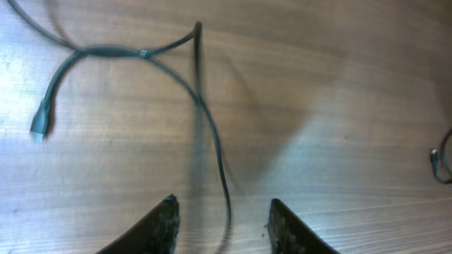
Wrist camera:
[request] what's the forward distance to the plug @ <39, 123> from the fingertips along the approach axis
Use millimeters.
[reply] Approximately 158 mm.
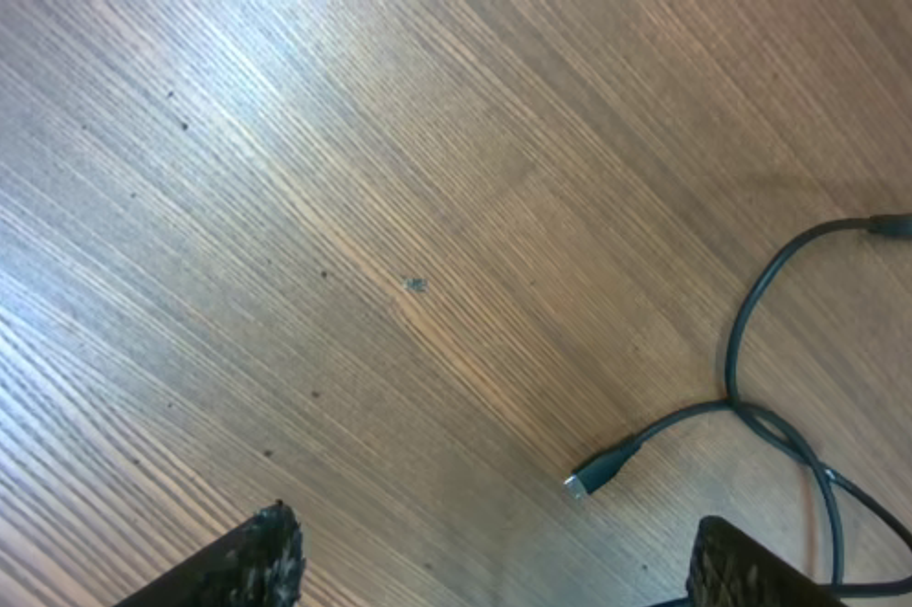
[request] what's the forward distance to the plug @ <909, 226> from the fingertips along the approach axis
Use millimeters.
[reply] Approximately 250 mm.
